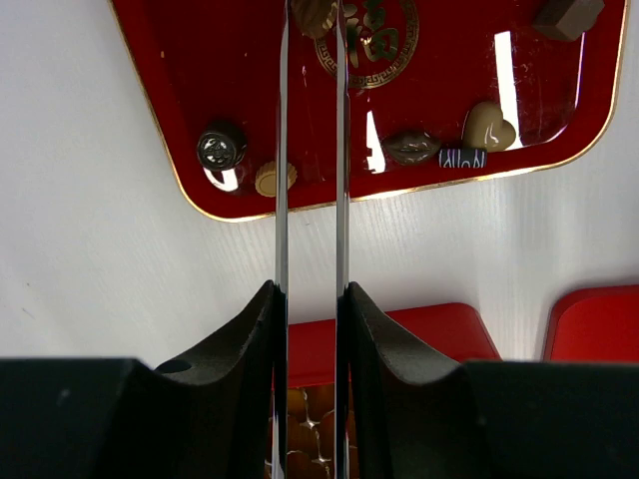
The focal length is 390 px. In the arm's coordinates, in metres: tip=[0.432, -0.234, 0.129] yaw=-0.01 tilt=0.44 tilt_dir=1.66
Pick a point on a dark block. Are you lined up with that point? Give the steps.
Dark block: at (566, 15)
Where the gripper would land: (319, 207)
Offset right in the picture ≈ 0.113 m
Offset up in the picture ≈ 0.099 m
Picture right, in the arm's axes = (cos(yaw), sin(yaw)) = (cos(-0.01), sin(-0.01)) = (1.000, -0.010)
Picture up, in the arm's axes = (-sin(yaw), cos(yaw)) = (0.010, 1.000)
Move = offset right × picture right + offset up × picture up = 0.113 × (1.000, -0.010) + 0.099 × (0.010, 1.000) = (0.114, 0.098) m
Target = tip + move = (0.432, -0.234) + (0.114, 0.098) = (0.546, -0.136) m
Distance to move = √(0.114² + 0.098²) = 0.150 m
Lined up (within 0.02 m)? 0.150 ≥ 0.02, so no
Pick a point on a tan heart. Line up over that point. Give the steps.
Tan heart: at (489, 127)
Where the gripper would land: (319, 207)
Offset right in the picture ≈ 0.092 m
Offset up in the picture ≈ 0.047 m
Picture right, in the arm's axes = (cos(yaw), sin(yaw)) = (cos(-0.01), sin(-0.01)) = (1.000, -0.010)
Picture up, in the arm's axes = (-sin(yaw), cos(yaw)) = (0.010, 1.000)
Move = offset right × picture right + offset up × picture up = 0.092 × (1.000, -0.010) + 0.047 × (0.010, 1.000) = (0.092, 0.046) m
Target = tip + move = (0.432, -0.234) + (0.092, 0.046) = (0.524, -0.188) m
Distance to move = √(0.092² + 0.046²) = 0.103 m
Lined up before moving (within 0.02 m)? 0.103 ≥ 0.02, so no
